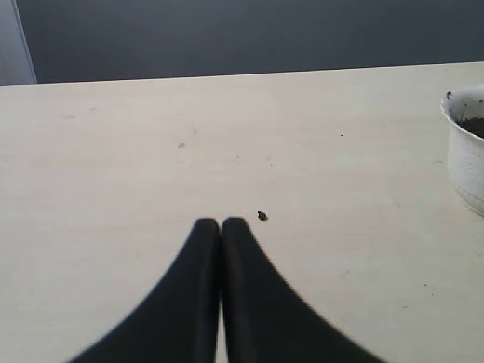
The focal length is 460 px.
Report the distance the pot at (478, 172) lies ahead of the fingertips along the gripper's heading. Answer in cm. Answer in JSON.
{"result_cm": 25.9}

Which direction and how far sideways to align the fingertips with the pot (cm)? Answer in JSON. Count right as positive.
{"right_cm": 22.6}

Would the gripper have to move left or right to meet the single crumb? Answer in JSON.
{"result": "right"}

